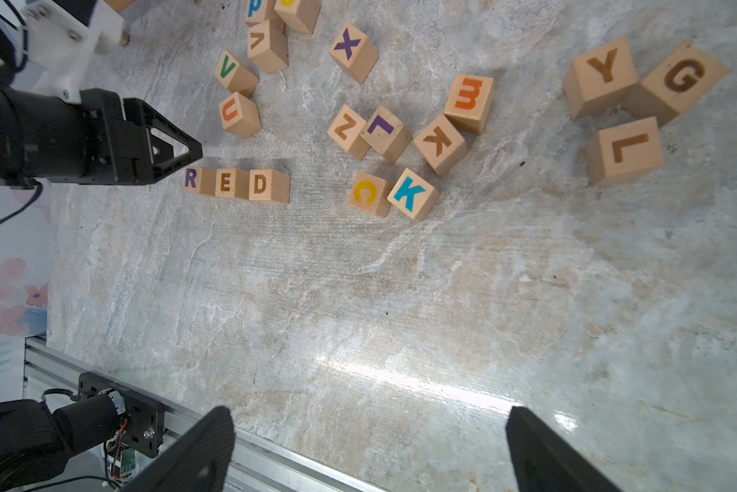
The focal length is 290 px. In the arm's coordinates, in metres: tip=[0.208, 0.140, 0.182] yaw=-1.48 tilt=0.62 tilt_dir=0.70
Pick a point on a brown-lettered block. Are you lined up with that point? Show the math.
Brown-lettered block: at (688, 73)
Spot straight below the gripper: (449, 325)
Offset right in the picture ≈ 0.145 m
Offset up in the picture ≈ 0.158 m
Picture right, in the arm's axes = (cos(yaw), sin(yaw)) = (cos(-1.48), sin(-1.48)) = (0.091, -0.996)
Picture up, in the arm's axes = (-sin(yaw), cos(yaw)) = (0.996, 0.091)
Move = offset right · picture right + offset up · picture up = 0.145 · (0.091, -0.996) + 0.158 · (0.996, 0.091) = (0.171, -0.130) m
Target = tip + move = (0.208, 0.140) + (0.171, -0.130) = (0.379, 0.010) m
Distance to move = √(0.171² + (-0.130)²) = 0.215 m
Lined up (within 0.02 m)? 0.215 ≥ 0.02, so no
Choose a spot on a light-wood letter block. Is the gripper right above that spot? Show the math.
Light-wood letter block: at (237, 110)
Spot straight below the gripper: (449, 325)
Offset right in the picture ≈ -0.217 m
Offset up in the picture ≈ 0.204 m
Picture right, in the arm's axes = (cos(yaw), sin(yaw)) = (cos(-1.48), sin(-1.48)) = (0.091, -0.996)
Picture up, in the arm's axes = (-sin(yaw), cos(yaw)) = (0.996, 0.091)
Move = offset right · picture right + offset up · picture up = -0.217 · (0.091, -0.996) + 0.204 · (0.996, 0.091) = (0.183, 0.235) m
Target = tip + move = (0.208, 0.140) + (0.183, 0.235) = (0.391, 0.375) m
Distance to move = √(0.183² + 0.235²) = 0.298 m
Lined up (within 0.02 m)? 0.298 ≥ 0.02, so no
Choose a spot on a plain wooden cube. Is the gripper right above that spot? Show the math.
Plain wooden cube: at (600, 79)
Spot straight below the gripper: (449, 325)
Offset right in the picture ≈ 0.101 m
Offset up in the picture ≈ 0.164 m
Picture right, in the arm's axes = (cos(yaw), sin(yaw)) = (cos(-1.48), sin(-1.48)) = (0.091, -0.996)
Picture up, in the arm's axes = (-sin(yaw), cos(yaw)) = (0.996, 0.091)
Move = offset right · picture right + offset up · picture up = 0.101 · (0.091, -0.996) + 0.164 · (0.996, 0.091) = (0.173, -0.086) m
Target = tip + move = (0.208, 0.140) + (0.173, -0.086) = (0.381, 0.054) m
Distance to move = √(0.173² + (-0.086)²) = 0.193 m
Lined up (within 0.02 m)? 0.193 ≥ 0.02, so no
